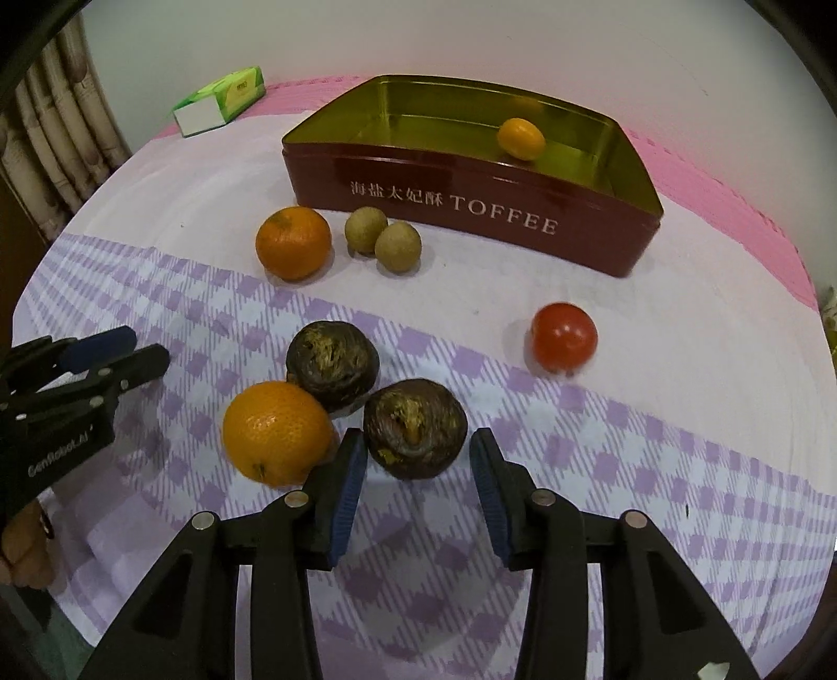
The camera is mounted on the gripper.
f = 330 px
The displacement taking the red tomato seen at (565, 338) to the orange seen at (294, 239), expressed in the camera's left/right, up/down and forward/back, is 11.8 cm to the left, 4.9 cm up and 2.0 cm forward.
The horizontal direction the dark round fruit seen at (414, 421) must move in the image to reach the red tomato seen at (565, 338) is right.
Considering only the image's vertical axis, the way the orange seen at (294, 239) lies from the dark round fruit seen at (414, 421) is up.
